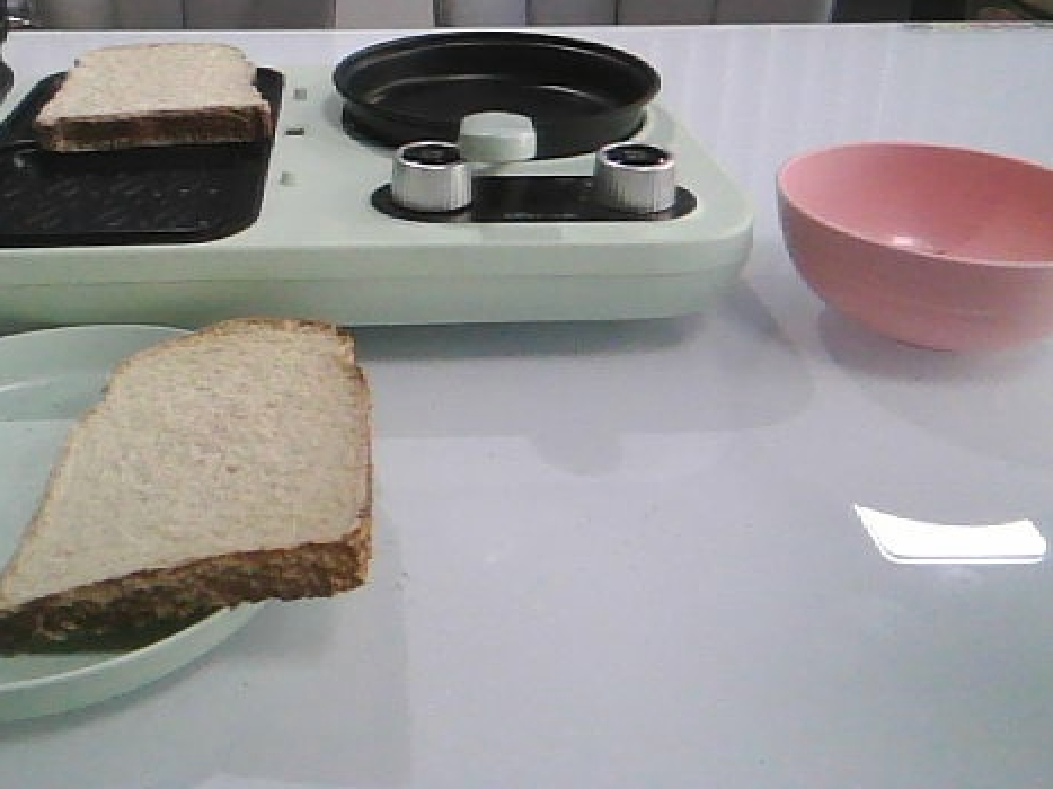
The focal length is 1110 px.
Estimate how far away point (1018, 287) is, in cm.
40.4
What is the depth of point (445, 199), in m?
0.446
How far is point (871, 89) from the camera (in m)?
0.820
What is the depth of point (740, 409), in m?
0.429
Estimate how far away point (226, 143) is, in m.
0.529
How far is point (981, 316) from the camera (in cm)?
41.3
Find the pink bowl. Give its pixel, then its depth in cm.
(930, 244), 51.9 cm
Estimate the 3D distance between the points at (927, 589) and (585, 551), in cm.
10.3
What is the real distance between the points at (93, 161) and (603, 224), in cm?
24.0
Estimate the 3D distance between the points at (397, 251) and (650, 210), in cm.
10.4
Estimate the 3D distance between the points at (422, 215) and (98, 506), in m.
0.176
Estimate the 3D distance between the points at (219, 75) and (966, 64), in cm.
61.5
